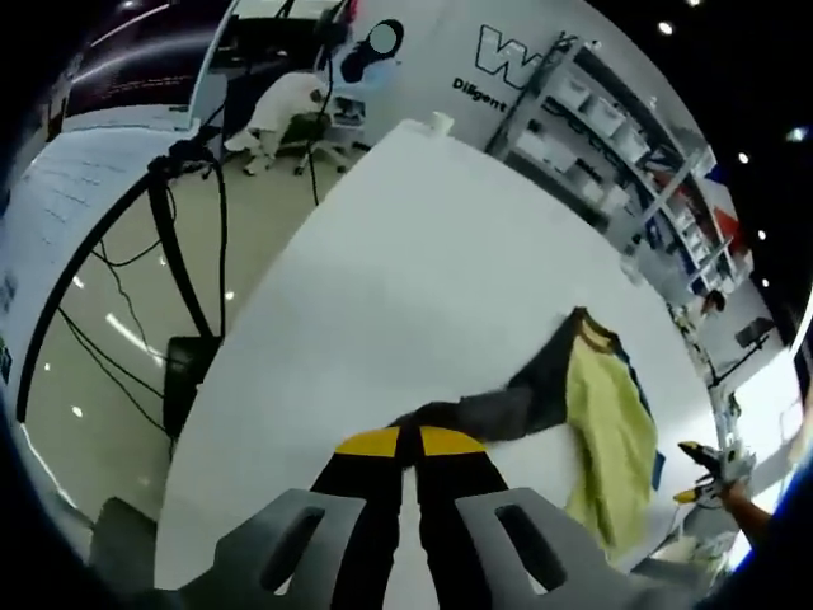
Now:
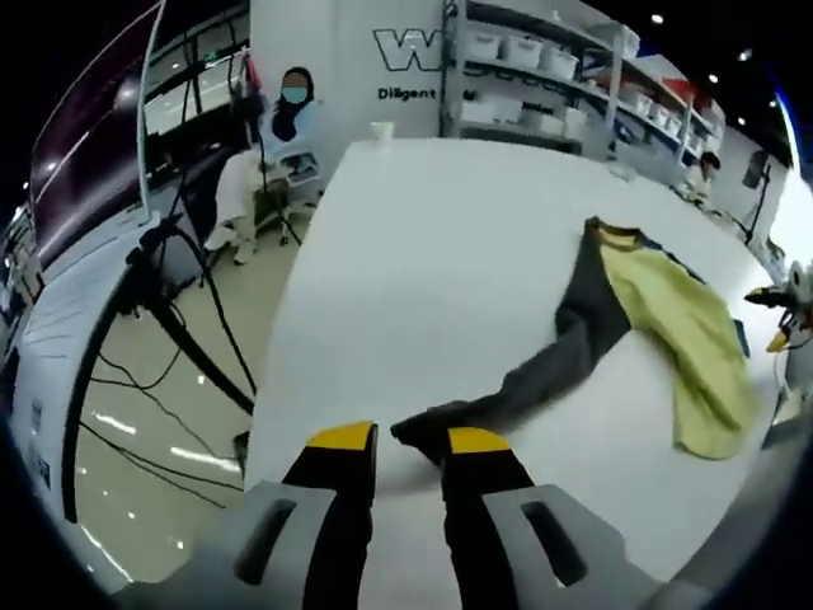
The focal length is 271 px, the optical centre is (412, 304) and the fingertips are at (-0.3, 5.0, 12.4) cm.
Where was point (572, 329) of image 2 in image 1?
[519, 387]
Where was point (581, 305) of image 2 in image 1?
[535, 379]
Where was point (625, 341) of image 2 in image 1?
[556, 429]
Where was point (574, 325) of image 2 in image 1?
[522, 386]
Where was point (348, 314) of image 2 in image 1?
[334, 296]
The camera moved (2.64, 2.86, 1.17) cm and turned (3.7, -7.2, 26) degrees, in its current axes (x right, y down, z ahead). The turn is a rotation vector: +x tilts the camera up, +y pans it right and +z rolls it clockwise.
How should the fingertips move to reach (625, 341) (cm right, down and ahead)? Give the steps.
Match in image 1: (556, 429)
Lens distortion: too large to triangulate
Depth by eye ≈ 22.1 cm
Right of the camera ≈ 22.9 cm
Down from the camera ≈ 3.9 cm
Offset = (right, down, depth) - fingertips = (22.9, 3.9, 22.1) - (-0.3, 5.0, 12.4) = (23.2, -1.1, 9.7) cm
Would closing now pinch that exact spot? no
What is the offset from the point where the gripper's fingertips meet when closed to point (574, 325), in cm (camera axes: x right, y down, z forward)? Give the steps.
Match in image 1: (522, 386)
Lens distortion: large, but it mostly cancels out here
With the camera's turn undone = (522, 386) rotated by (-3.7, 7.2, -26) degrees = (597, 341)
Disparity in x = 597 - 574 = 23 px
Pixels from centre = 597 - 412 = 185 px
Depth = (focal length × move right - pixels from centre × move ahead) / disparity = (271 × 2.64 - 185 × 1.17) / 23 = (715.44 - 216.45) / 23 = 498.99 / 23 = 21.7 cm
Right of the camera ≈ 15.0 cm
Down from the camera ≈ 2.0 cm
Offset = (right, down, depth) - fingertips = (15.0, 2.0, 21.7) - (-0.3, 5.0, 12.4) = (15.3, -3.0, 9.3) cm
Would closing now pinch that exact spot? no
